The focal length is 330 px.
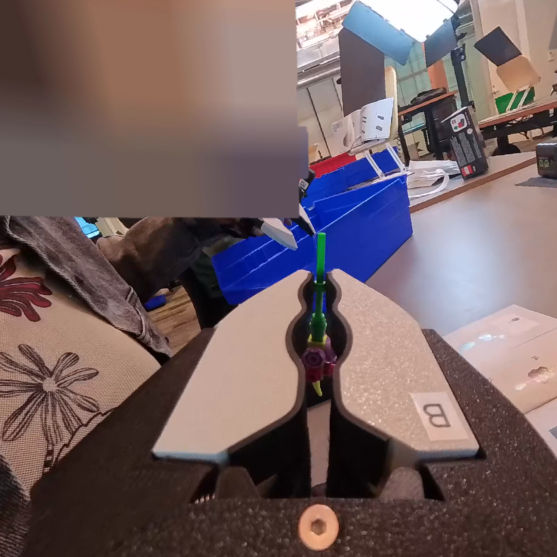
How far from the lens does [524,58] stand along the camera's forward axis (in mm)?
2109

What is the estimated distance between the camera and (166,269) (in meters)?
0.489

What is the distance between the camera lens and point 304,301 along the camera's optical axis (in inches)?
4.24

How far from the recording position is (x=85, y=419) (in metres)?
0.217

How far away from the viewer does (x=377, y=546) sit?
1.74 inches

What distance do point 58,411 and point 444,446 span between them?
22.0 cm

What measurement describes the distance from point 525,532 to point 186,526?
0.053 m

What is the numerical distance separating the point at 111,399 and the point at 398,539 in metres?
0.237

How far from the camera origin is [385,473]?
0.211ft

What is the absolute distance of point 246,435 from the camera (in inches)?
2.62

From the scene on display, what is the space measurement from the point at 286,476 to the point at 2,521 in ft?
0.426

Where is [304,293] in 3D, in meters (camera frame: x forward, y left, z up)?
(0.113, -0.010, -0.006)

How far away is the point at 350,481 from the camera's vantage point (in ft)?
0.594

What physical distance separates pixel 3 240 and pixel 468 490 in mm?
306

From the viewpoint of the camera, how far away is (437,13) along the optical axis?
88.9 cm

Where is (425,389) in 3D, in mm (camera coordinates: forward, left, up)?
(72, -34, -26)

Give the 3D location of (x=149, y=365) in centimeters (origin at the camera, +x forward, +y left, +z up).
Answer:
(29.5, 10.4, -7.5)
